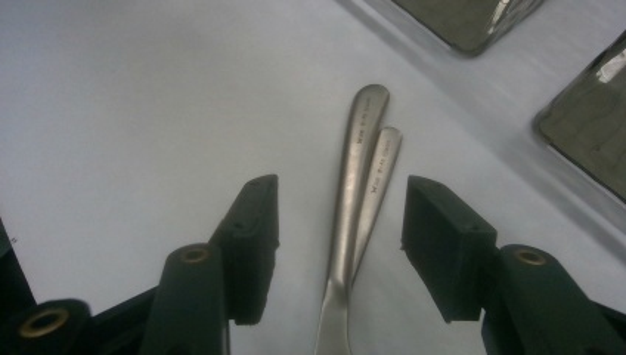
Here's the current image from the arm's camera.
Point to the white tabletop, then give the depth in m. Answer in JSON.
=> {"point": [111, 95], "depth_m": 0.189}
What's the 3D distance point (334, 283) to point (265, 232) (m)? Answer in JSON.
=> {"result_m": 0.072}
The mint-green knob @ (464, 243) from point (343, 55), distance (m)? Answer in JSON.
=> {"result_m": null}
